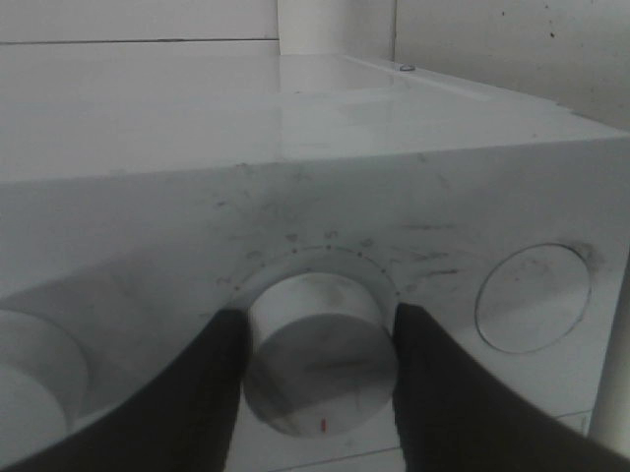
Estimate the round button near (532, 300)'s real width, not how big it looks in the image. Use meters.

0.036m

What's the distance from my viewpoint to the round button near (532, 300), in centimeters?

13.9cm

